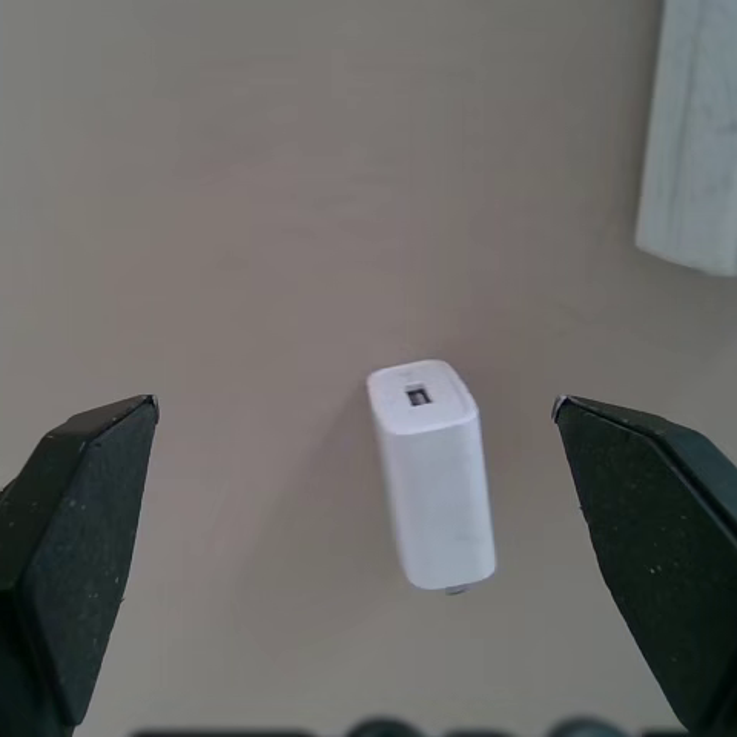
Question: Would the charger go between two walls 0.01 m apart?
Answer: no

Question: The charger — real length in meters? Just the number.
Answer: 0.058

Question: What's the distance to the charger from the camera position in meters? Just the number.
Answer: 0.141

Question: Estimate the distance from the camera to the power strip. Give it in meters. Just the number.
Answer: 0.119

